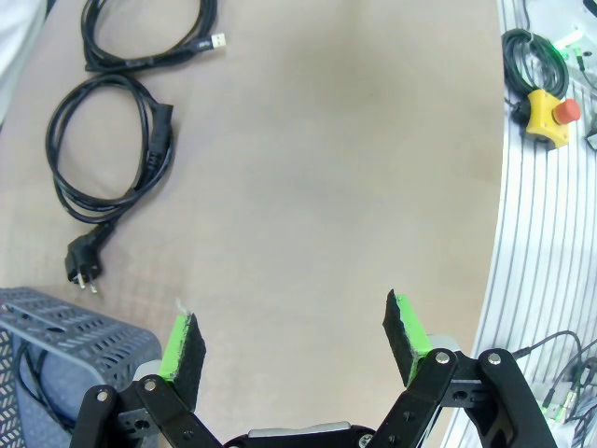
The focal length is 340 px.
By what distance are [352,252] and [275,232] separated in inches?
2.82

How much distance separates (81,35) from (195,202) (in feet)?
0.89

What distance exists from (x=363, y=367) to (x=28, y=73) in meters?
0.52

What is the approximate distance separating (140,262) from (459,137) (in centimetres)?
34.1

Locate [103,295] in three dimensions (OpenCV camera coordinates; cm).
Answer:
(-19.6, 6.6, 29.4)

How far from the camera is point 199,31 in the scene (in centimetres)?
29.8

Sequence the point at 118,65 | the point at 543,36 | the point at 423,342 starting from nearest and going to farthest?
the point at 423,342 < the point at 118,65 < the point at 543,36

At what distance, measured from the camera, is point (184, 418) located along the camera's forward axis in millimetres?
76

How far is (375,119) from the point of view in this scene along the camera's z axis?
0.31m

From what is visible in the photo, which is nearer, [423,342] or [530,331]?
[423,342]

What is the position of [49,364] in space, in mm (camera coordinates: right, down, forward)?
(-282, 153, 286)

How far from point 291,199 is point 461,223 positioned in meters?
0.17

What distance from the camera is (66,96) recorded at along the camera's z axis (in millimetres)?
287

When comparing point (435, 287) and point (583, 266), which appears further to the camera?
point (583, 266)

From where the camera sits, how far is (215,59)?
1.008 ft

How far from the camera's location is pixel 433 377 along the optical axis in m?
0.09

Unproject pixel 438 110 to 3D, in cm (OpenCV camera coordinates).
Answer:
(14.3, -12.2, 31.5)

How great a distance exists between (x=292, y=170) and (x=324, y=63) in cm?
11.6

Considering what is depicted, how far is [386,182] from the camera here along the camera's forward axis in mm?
309

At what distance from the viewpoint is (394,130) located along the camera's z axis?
0.31 metres

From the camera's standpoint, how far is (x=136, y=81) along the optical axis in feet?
0.97

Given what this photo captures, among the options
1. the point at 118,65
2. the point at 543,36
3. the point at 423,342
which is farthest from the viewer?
the point at 543,36

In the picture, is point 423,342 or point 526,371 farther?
point 526,371
